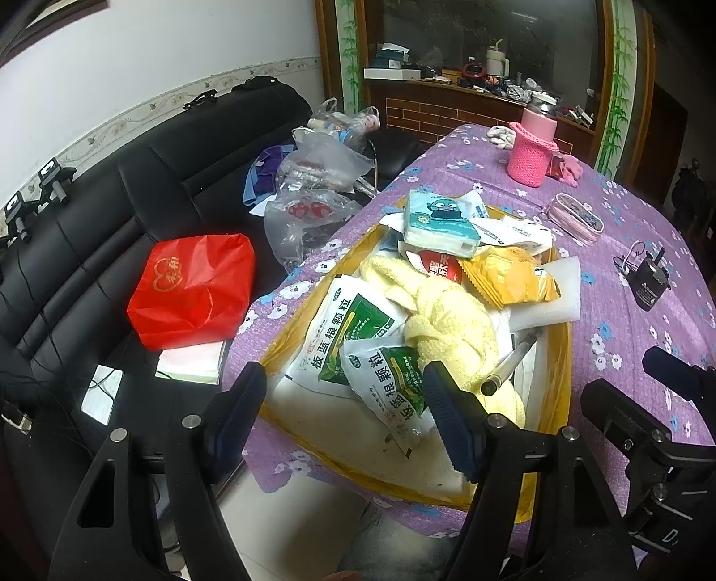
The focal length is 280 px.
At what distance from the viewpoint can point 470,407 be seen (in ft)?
0.266

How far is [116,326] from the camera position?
629 mm

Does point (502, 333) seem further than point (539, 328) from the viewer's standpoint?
No

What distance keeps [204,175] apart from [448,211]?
3.143 feet

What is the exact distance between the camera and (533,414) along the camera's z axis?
14.8 cm

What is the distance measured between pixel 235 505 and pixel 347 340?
1.952 ft

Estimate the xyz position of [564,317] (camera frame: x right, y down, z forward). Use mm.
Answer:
(169, 18, 163)

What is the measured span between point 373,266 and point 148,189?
2.892 feet

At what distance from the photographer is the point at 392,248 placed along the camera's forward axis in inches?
10.73

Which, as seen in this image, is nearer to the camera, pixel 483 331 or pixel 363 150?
pixel 483 331

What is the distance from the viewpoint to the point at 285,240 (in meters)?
0.722

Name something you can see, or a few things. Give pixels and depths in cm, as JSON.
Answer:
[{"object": "orange snack bag", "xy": [510, 277], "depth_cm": 16.7}, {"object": "red bag", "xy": [193, 291], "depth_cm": 63.3}, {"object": "yellow-rimmed tray", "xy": [562, 402], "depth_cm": 12.3}, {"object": "yellow towel", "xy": [452, 331], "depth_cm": 13.5}, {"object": "black sofa", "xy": [112, 224], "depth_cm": 61.3}, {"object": "pen", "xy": [510, 364], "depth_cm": 13.8}]

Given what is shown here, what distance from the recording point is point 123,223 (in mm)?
648

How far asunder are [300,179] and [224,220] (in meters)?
0.314

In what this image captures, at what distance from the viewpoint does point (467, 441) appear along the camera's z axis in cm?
6.8

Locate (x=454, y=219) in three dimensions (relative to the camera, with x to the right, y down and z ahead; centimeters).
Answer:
(8.0, -5.4, 18.5)

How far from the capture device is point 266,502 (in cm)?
46.1

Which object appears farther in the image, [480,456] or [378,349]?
[378,349]
